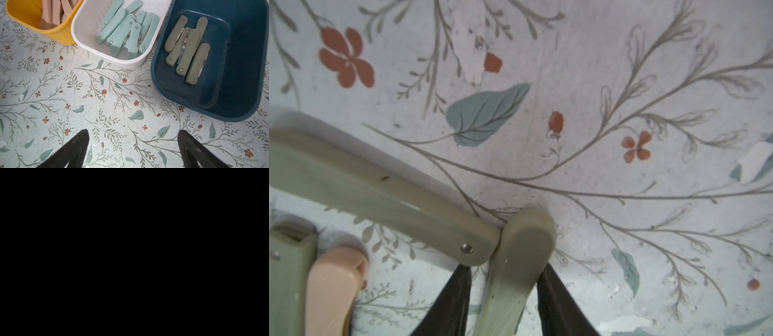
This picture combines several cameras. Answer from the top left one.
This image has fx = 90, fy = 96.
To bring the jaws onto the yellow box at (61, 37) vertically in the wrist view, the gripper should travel 7.7cm up.
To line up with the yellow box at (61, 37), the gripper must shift left.
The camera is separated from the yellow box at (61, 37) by 21.1cm.
